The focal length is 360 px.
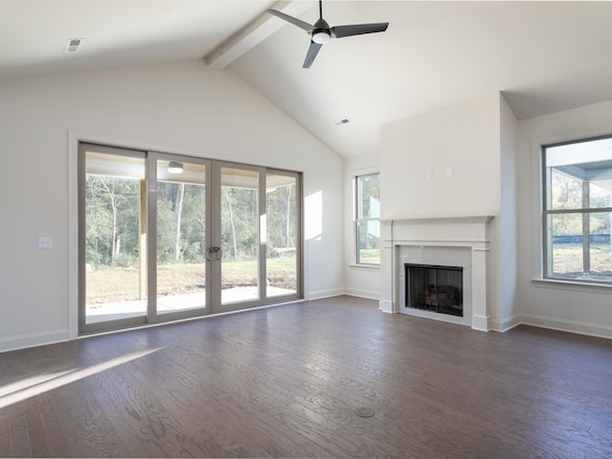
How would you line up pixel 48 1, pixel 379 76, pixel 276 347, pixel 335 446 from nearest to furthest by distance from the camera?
pixel 335 446 < pixel 48 1 < pixel 276 347 < pixel 379 76

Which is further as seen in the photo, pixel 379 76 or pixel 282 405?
pixel 379 76

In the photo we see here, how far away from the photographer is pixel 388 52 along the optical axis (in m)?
4.46

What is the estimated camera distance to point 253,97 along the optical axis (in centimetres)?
596

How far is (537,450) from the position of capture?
2043mm

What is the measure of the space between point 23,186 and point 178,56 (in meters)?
2.52

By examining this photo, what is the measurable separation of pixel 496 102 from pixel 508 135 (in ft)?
1.65

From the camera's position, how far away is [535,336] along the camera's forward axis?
428 cm

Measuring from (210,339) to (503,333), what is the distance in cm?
361

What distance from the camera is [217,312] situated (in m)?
5.55

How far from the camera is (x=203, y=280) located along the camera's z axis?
543 centimetres

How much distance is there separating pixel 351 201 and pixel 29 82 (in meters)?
5.21

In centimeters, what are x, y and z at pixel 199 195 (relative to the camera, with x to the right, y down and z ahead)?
(-160, -52, 536)

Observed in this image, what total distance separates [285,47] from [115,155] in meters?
2.72

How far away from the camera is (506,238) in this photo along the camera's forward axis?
4637mm

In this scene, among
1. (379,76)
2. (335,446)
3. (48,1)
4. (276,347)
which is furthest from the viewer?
(379,76)

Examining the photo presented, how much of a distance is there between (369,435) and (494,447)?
0.72 meters

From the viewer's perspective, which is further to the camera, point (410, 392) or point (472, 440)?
point (410, 392)

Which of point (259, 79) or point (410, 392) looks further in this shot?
point (259, 79)

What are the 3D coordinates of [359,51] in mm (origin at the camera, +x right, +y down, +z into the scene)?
(694, -2306, 4596)

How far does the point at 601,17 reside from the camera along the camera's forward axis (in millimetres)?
3338

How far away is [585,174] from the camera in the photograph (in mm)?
4551

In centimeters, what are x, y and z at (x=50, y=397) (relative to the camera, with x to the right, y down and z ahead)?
(-199, 130, 278)
